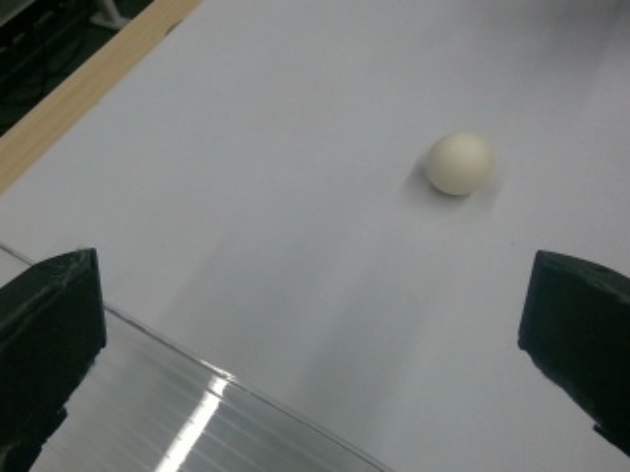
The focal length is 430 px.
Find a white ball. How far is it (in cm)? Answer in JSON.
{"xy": [459, 160], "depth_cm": 26.0}
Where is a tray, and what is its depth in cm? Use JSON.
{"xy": [164, 415], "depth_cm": 24.2}
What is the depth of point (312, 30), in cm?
42.2
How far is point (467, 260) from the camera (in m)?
0.263
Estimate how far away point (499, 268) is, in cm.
25.7
